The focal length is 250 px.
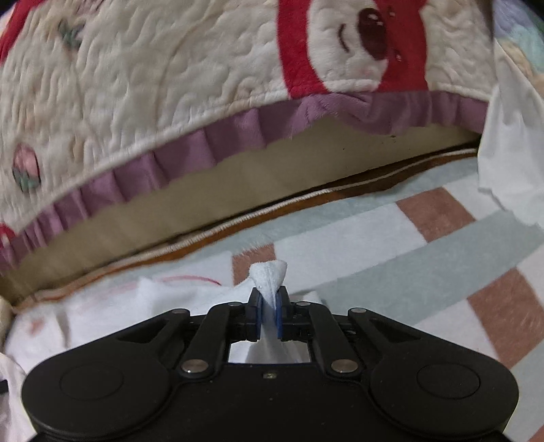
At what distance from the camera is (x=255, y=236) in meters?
0.27

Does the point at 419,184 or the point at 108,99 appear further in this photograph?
the point at 419,184

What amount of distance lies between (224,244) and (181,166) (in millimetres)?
97

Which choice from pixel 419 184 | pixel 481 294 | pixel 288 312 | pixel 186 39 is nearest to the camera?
pixel 288 312

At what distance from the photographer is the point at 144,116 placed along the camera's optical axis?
210 millimetres

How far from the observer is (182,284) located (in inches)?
9.00

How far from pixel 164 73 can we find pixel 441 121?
31.7 centimetres

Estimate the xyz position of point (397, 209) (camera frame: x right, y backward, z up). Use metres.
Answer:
(0.131, -0.235, 0.026)

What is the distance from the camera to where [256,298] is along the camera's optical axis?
0.371 ft

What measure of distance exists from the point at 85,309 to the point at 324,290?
309mm

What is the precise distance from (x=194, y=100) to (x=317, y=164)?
5.87 inches

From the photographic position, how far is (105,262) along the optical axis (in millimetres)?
331

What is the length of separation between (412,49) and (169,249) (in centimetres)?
36.5

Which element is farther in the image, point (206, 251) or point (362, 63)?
point (206, 251)

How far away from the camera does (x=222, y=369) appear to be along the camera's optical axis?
56mm

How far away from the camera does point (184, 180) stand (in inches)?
10.45

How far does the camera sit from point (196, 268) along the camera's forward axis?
0.27 metres

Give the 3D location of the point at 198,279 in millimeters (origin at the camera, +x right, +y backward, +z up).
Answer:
(-70, -244, -45)

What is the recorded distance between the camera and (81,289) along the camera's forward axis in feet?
1.01

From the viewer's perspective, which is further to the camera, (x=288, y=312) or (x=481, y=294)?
(x=481, y=294)

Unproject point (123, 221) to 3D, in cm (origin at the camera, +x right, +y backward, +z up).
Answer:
(-18.7, -29.0, 1.8)

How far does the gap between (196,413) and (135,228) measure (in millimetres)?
308

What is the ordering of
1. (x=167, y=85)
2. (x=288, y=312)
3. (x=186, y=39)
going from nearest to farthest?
(x=288, y=312) < (x=186, y=39) < (x=167, y=85)
